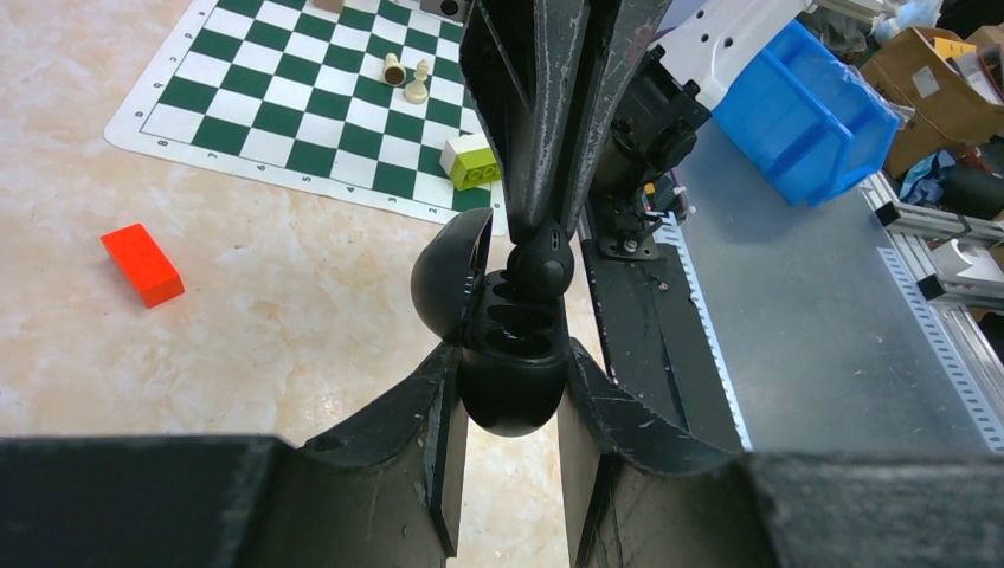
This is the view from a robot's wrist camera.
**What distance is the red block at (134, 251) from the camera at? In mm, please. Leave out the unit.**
334

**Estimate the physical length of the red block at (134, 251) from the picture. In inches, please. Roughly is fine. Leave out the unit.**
2

